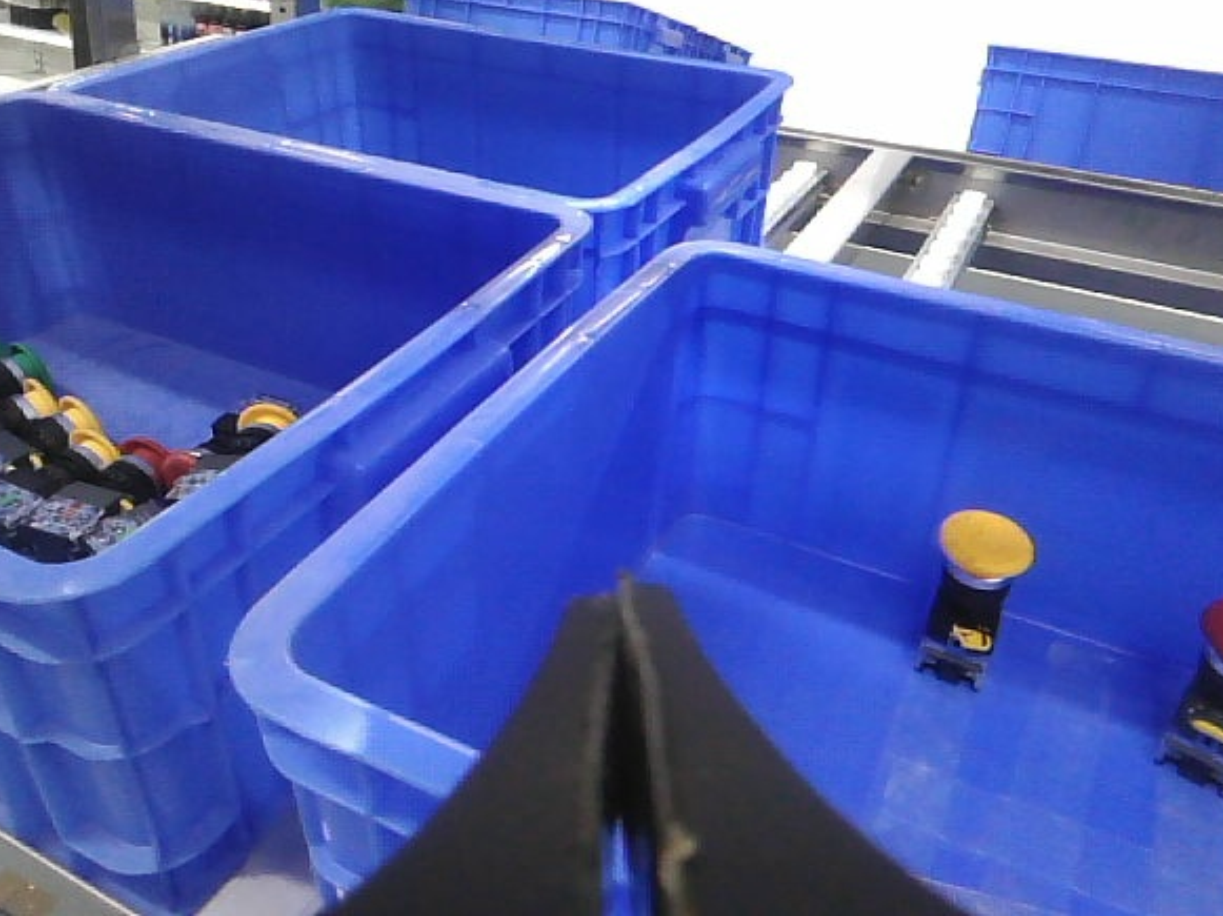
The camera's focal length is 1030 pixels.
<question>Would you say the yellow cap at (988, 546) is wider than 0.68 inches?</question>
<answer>yes</answer>
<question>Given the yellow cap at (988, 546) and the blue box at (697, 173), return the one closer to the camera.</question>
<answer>the yellow cap</answer>
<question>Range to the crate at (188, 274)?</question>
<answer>27 inches</answer>
